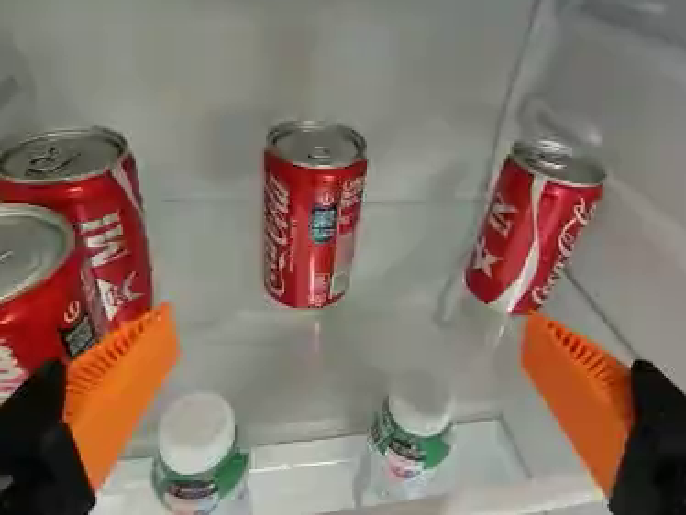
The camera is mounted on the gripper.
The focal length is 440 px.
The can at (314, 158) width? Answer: about 5.1 centimeters
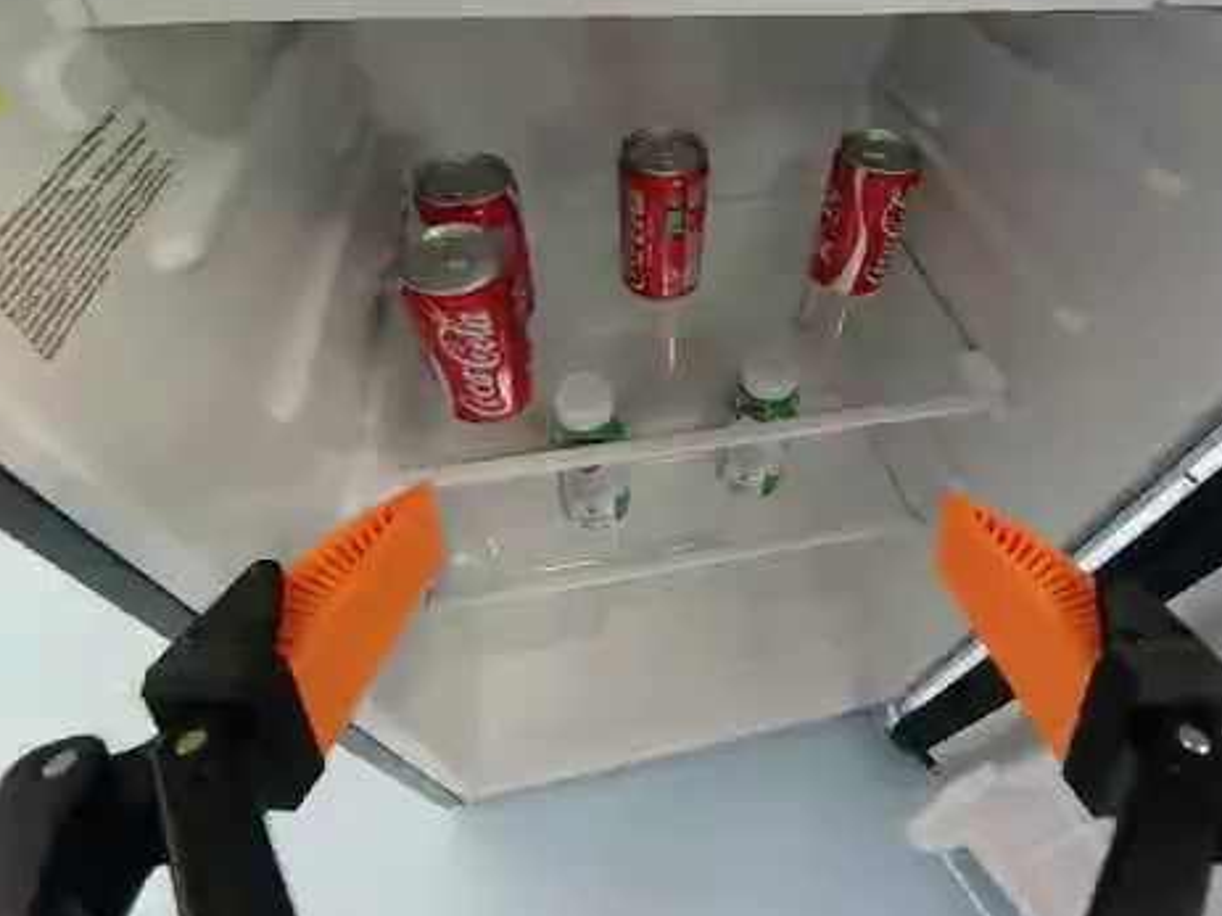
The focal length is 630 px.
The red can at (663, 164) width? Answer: about 5.2 centimeters
